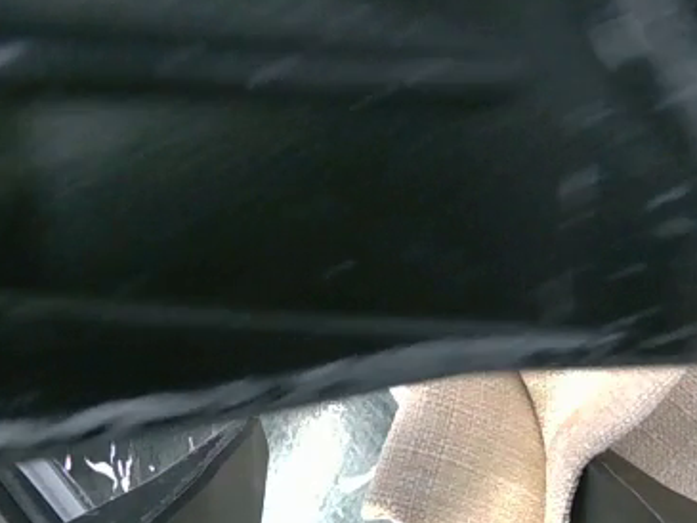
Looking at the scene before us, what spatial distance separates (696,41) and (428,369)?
11.7cm

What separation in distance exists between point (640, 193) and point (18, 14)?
0.145 feet

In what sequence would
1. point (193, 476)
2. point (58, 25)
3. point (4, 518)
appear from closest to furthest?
point (58, 25), point (193, 476), point (4, 518)

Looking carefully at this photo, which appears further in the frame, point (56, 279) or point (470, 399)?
point (470, 399)

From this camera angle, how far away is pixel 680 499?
0.319ft

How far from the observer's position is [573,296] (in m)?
0.060

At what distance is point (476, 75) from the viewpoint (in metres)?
0.052

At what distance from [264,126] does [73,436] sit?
0.079 feet

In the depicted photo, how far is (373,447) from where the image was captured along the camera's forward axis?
0.214 meters

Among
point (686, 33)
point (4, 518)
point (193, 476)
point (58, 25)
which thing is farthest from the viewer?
point (4, 518)

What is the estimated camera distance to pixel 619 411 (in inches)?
5.17

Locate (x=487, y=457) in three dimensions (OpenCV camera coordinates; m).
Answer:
(0.028, 0.039, 0.146)

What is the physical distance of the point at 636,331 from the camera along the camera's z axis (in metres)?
0.063

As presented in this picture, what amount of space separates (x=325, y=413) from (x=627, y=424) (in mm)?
112

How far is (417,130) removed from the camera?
0.053m

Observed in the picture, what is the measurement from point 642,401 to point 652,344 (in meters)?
0.076

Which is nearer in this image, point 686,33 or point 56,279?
point 56,279

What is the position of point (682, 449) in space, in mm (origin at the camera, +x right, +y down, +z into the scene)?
(67, 37, 141)

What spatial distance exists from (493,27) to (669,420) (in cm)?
11.6

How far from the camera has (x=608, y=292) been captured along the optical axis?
61 mm

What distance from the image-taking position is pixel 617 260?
59 millimetres

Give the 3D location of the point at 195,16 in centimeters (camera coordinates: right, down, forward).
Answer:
(-0.9, -1.5, 4.8)

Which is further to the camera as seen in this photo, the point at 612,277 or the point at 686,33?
the point at 686,33
